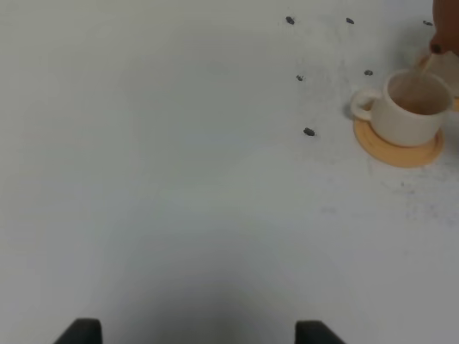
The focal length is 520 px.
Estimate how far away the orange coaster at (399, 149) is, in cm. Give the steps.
Actual span ≈ 6.8 cm
Edge pixels: (357, 139), (440, 152)
Span in the image = √((440 - 357)² + (152 - 139)²) = 84 px
Distance = focal length · actual span / span in the image = 520 · 6.8 / 84 = 42.1 cm
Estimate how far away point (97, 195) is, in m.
0.390
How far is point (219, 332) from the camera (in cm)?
34.2
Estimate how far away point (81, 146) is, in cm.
41.3
